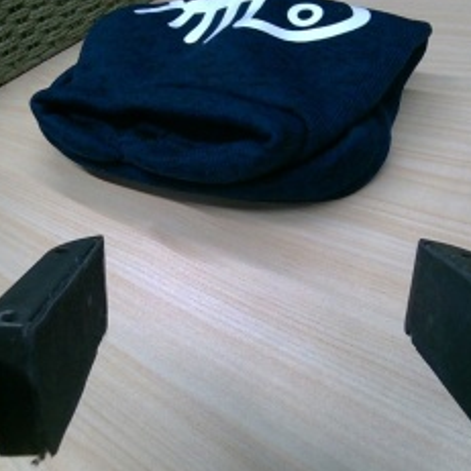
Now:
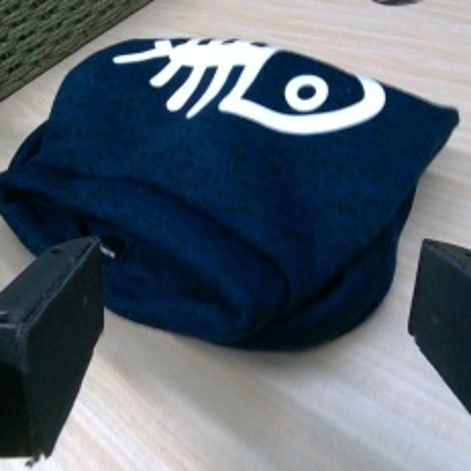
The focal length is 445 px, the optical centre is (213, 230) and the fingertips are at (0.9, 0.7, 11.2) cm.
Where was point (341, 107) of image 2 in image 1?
[335, 21]
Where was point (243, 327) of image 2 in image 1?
[274, 146]
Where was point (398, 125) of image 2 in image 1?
[383, 30]
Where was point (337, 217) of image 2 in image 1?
[340, 88]
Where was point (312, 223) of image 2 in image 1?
[320, 93]
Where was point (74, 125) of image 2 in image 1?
[103, 57]
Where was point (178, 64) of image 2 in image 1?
[191, 12]
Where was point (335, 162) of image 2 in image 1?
[334, 56]
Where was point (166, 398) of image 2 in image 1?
[200, 252]
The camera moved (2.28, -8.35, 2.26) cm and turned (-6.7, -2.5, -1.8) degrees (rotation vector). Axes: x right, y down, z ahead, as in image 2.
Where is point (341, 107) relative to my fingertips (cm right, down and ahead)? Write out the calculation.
In image 1: (335, 21)
Lens distortion: small
Corrected for the turn = (335, 21) rotated by (6.7, 2.5, 1.8) degrees = (373, -45)
Parallax in y = -45 − 107 = -152 px
Pixels from centre = -45 − 230 = -275 px
Depth = (focal length × move down − pixels from centre × move ahead) / parallax = (445 × (-8.35) − (-275) × 2.26) / (-152) = (-3715.75 − (-621.5)) / (-152) = -3094.25 / (-152) = 20.4 cm
Right of the camera = (x − centre x) × depth / focal length = (341 − 213) × 20.4 / 445 = 5.9 cm
Down from the camera = (y − centre y) × depth / focal length = (107 − 230) × 20.4 / 445 = -5.6 cm
From the fingertips = (right, down, depth) − fingertips = (5.9, -5.6, 20.4) − (0.9, 0.7, 11.2) = (5.0, -6.3, 9.2) cm
Between the fingers? no
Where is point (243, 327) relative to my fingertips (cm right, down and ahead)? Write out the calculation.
In image 1: (274, 146)
Lens distortion: small
Corrected for the turn = (274, 146) rotated by (6.7, 2.5, 1.8) degrees = (300, 92)
Parallax in y = 92 − 327 = -235 px
Pixels from centre = 92 − 230 = -138 px
Depth = (focal length × move down − pixels from centre × move ahead) / parallax = (445 × (-8.35) − (-138) × 2.26) / (-235) = (-3715.75 − (-311.88)) / (-235) = -3403.87 / (-235) = 14.5 cm
Right of the camera = (x − centre x) × depth / focal length = (243 − 213) × 14.5 / 445 = 1.0 cm
Down from the camera = (y − centre y) × depth / focal length = (327 − 230) × 14.5 / 445 = 3.2 cm
From the fingertips = (right, down, depth) − fingertips = (1.0, 3.2, 14.5) − (0.9, 0.7, 11.2) = (0.1, 2.5, 3.3) cm
Between the fingers? no
